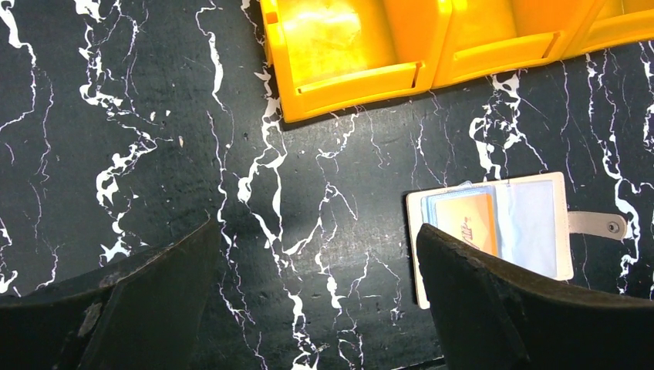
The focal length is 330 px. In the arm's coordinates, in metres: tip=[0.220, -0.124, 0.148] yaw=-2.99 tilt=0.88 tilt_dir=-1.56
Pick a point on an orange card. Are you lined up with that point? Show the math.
Orange card: pixel (464, 213)
Spot straight below the gripper: (291, 207)
Gap right in the image ≈ 0.153 m
Gap up in the image ≈ -0.007 m
Image right, in the arm's axes = (cos(yaw), sin(yaw)) = (cos(-2.99), sin(-2.99)) = (-0.989, -0.151)
Image up, in the arm's axes = (-sin(yaw), cos(yaw)) = (0.151, -0.989)
Move = gap right × image right + gap up × image up = 0.153 × (-0.989, -0.151) + (-0.007) × (0.151, -0.989) = (-0.152, -0.016) m
Goal = tip + move = (0.220, -0.124) + (-0.152, -0.016) = (0.068, -0.140) m
Distance to move = √((-0.152)² + (-0.016)²) = 0.153 m
Lined up (within 0.02 m)? 0.153 ≥ 0.02, so no
